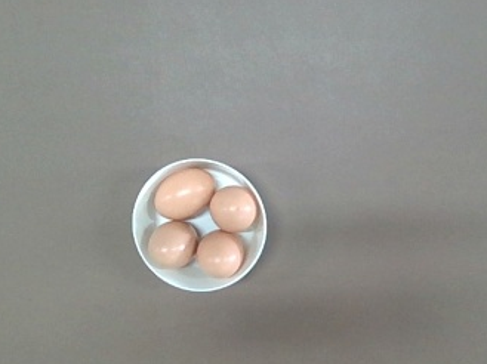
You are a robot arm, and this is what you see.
1. If a sorter got both items wrong, which would it have put in the 'small' bin: the egg near x=185, y=191 or the bowl near x=188, y=278?
The bowl.
2. Which would use up less space in a suitcase: the bowl near x=188, y=278 or the egg near x=185, y=191?
The egg.
